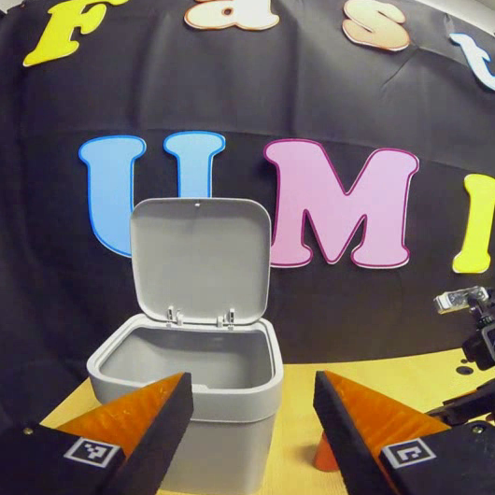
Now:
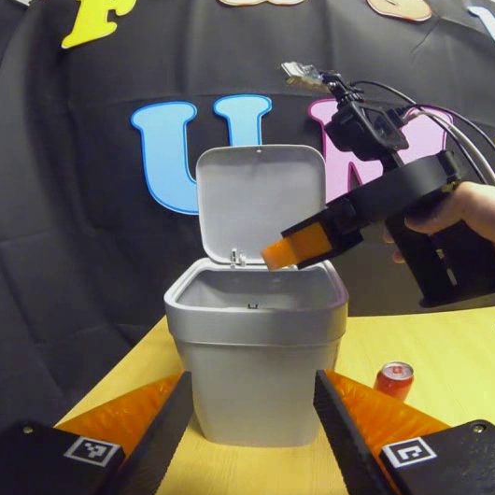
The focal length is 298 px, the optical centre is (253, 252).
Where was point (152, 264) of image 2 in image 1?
[96, 304]
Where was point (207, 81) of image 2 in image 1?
[161, 114]
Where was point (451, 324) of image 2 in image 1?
[406, 369]
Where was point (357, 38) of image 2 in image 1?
[325, 69]
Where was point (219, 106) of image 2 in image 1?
[170, 142]
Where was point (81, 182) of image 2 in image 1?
[28, 213]
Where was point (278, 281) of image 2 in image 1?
[219, 340]
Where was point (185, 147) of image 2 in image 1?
[131, 185]
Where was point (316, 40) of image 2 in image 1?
[281, 71]
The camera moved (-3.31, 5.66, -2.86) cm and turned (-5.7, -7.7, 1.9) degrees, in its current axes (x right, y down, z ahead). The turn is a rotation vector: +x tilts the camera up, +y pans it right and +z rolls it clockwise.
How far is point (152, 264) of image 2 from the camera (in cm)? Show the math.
Match in image 1: (96, 304)
Lens distortion: too large to triangulate
Estimated depth ~ 77.9 cm
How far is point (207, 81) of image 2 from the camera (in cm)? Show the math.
Match in image 1: (161, 114)
Lens distortion: too large to triangulate
Estimated depth ~ 59.3 cm
